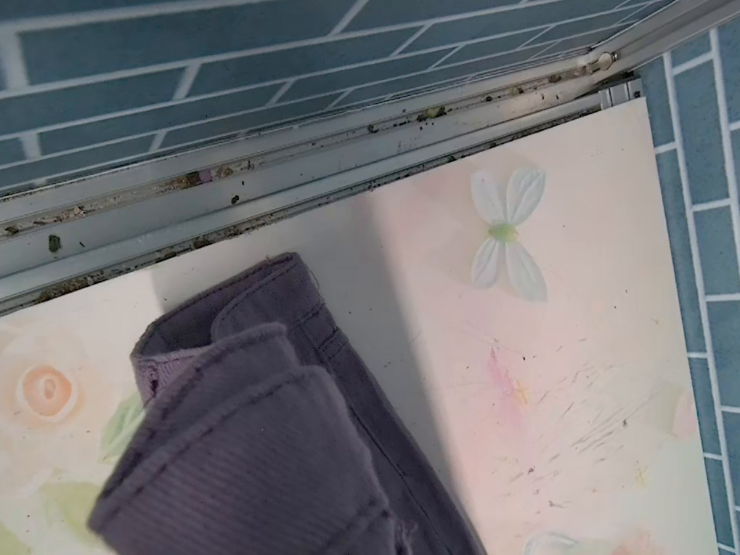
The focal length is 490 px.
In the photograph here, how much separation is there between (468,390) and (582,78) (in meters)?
0.319

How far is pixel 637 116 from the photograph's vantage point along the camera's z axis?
519 mm

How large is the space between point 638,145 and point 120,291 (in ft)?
1.628

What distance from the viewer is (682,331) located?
55.2 cm

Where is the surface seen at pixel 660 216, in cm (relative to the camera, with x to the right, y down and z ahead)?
(31.0, -5.5, 53.9)

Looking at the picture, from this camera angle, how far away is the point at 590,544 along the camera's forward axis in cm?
45.2

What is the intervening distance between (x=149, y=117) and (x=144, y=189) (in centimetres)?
8.1

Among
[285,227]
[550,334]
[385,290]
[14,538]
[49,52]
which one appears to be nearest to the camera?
[49,52]

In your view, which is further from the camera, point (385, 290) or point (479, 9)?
point (385, 290)

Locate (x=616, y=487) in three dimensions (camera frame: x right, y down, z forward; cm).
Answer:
(25.6, 20.4, 47.9)

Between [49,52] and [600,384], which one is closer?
[49,52]

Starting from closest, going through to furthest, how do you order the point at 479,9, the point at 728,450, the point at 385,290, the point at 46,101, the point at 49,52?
1. the point at 49,52
2. the point at 46,101
3. the point at 479,9
4. the point at 385,290
5. the point at 728,450

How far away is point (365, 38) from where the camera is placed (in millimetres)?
260

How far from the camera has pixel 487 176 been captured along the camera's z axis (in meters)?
0.410

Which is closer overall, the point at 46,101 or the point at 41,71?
the point at 41,71

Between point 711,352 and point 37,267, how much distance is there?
2.005 feet

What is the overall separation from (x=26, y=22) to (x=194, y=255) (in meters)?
0.148

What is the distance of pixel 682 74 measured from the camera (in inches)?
19.48

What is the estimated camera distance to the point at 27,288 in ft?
0.843

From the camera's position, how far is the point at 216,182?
0.344 meters

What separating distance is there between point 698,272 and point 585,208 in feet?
0.514

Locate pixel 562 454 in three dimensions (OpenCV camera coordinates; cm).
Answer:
(18.0, 15.7, 43.8)

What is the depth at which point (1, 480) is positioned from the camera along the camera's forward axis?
228 millimetres
